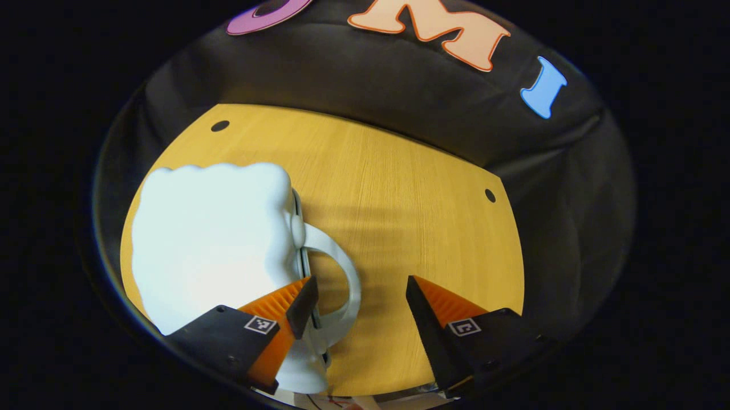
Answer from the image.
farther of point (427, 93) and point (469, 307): point (427, 93)
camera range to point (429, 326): 8.2 cm
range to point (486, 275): 35.1 cm
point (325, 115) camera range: 44.7 cm
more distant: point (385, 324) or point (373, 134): point (373, 134)
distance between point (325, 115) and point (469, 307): 54.8 cm
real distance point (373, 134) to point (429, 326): 48.8 cm
